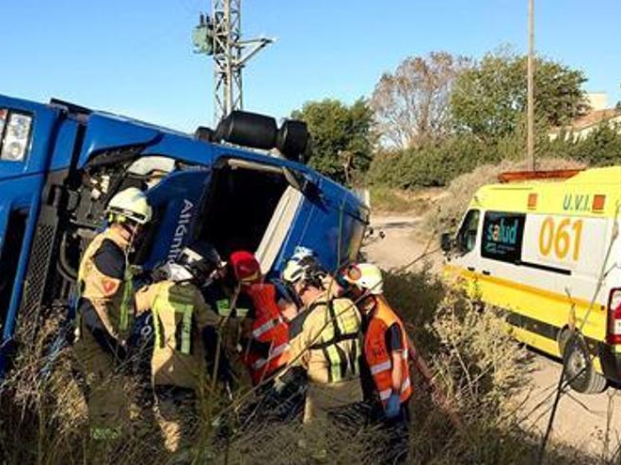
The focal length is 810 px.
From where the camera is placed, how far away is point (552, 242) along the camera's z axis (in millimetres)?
9037

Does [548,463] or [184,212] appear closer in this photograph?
[548,463]

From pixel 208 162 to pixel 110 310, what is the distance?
1344 mm

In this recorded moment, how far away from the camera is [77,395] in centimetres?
384

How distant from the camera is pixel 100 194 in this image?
4934 mm

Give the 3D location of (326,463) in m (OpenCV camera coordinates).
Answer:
(0.06, 0.91, 3.15)

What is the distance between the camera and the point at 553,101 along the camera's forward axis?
172 feet

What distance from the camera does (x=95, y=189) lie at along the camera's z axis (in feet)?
16.2

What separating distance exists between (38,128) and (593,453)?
3748 mm

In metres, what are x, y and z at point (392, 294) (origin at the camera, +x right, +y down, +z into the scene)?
(0.91, 0.68, 8.86)

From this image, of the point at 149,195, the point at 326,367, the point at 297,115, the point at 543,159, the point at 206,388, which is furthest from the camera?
the point at 297,115

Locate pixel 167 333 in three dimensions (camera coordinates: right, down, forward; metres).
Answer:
(-0.78, 0.55, 4.41)

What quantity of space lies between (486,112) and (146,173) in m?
48.8

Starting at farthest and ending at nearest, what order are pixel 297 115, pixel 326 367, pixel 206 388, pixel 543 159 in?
pixel 297 115, pixel 543 159, pixel 326 367, pixel 206 388

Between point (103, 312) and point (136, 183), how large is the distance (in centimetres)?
108

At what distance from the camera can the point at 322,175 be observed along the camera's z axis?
21.1ft

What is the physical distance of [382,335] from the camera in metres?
4.65

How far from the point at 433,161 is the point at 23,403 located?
1551 inches

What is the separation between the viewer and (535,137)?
3535 centimetres

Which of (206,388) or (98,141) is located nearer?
(206,388)

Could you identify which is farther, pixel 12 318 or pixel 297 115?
pixel 297 115

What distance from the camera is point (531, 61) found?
26.1 m

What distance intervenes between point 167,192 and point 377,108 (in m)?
57.4
